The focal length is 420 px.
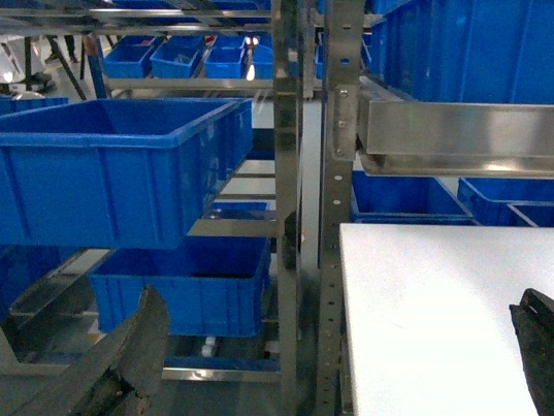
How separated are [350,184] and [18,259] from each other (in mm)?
1118

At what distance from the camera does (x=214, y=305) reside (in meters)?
1.04

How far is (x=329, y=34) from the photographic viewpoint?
626 millimetres

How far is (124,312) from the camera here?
3.554ft

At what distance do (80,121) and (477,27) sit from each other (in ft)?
2.80

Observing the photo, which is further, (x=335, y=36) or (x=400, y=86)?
(x=400, y=86)

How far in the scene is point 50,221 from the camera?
0.64 metres

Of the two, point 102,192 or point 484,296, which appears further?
point 102,192

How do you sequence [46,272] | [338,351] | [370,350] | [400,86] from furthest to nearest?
[46,272]
[338,351]
[400,86]
[370,350]

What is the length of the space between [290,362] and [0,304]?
790mm

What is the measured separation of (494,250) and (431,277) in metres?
0.12

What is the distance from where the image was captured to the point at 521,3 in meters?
0.48

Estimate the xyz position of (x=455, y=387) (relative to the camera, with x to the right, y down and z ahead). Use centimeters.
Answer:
(16.5, 16.7, 36.7)

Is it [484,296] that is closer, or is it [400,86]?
[484,296]

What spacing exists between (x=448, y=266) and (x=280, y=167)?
315mm

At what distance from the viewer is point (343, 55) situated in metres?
0.64

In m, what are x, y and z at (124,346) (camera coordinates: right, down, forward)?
(-0.030, 0.028, 0.084)

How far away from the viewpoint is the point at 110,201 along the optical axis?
611 mm

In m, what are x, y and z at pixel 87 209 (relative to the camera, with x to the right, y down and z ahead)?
(-0.275, 0.002, 0.620)

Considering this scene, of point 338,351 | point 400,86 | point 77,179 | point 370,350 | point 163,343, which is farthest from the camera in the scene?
point 338,351

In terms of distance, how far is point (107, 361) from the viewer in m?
0.08

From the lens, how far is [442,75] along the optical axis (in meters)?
0.54

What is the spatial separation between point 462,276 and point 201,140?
472 mm
